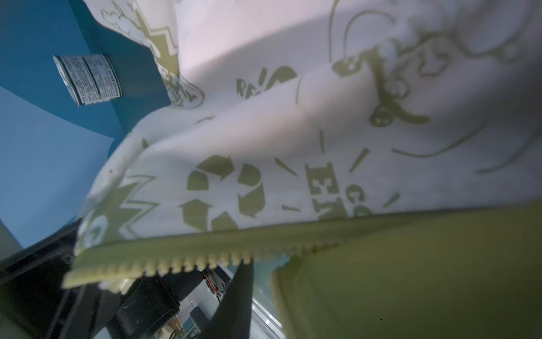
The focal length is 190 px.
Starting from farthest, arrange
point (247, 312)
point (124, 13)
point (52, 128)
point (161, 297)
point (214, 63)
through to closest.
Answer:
point (52, 128) > point (161, 297) > point (124, 13) > point (214, 63) > point (247, 312)

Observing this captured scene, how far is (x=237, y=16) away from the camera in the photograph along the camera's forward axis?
9.3 cm

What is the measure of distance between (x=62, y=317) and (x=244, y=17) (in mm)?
155

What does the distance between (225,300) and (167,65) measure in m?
0.144

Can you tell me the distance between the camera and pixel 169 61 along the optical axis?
0.448 feet

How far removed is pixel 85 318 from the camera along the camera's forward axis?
9.6 centimetres

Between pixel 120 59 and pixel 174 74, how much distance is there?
9.66 inches

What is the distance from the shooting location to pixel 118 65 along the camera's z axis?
316mm

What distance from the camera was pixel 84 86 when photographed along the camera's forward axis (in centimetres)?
30.8

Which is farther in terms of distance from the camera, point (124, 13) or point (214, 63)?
point (124, 13)

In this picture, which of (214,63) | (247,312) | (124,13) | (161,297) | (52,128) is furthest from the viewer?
(52,128)

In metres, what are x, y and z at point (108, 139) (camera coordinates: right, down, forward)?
(-0.439, -0.042, 0.506)

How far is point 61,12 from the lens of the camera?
385 mm

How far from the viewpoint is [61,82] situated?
42.3 cm

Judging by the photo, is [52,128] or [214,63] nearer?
[214,63]

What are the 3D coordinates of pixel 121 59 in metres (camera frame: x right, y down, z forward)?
(-0.236, -0.141, 0.294)

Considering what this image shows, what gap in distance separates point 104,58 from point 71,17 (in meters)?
0.179

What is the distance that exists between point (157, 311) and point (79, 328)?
0.254 meters

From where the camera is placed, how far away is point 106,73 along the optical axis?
0.326 m

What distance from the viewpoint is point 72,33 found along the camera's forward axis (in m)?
0.402

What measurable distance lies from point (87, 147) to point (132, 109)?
0.245 metres

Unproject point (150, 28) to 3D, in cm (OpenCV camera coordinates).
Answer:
(-8.7, -8.5, 13.4)
